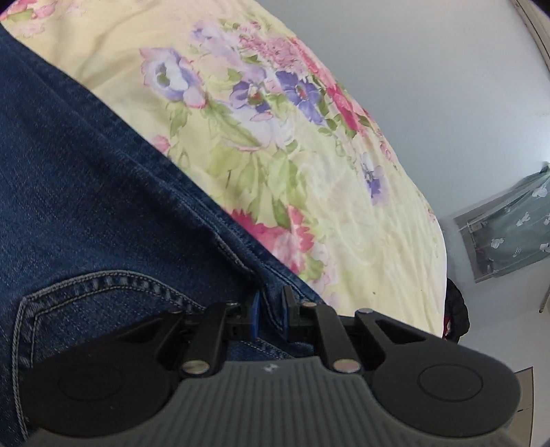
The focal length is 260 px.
(1) The jeans near x=86, y=171 are less than 60 millimetres from camera, true?
Solution: no
(2) Determine the distance from the bedspread near x=309, y=171 to the jeans near x=86, y=171. Report lengths in millimeters. Just the number.
Solution: 206
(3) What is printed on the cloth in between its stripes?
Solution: Flowers
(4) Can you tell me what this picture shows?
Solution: A dark blue denim garment lies on a cream cloth printed with pink and purple flowers, with a black gripper in front of it.
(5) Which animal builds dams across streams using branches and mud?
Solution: The beaver builds dams across streams.
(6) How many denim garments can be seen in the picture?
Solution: There is one denim garment.
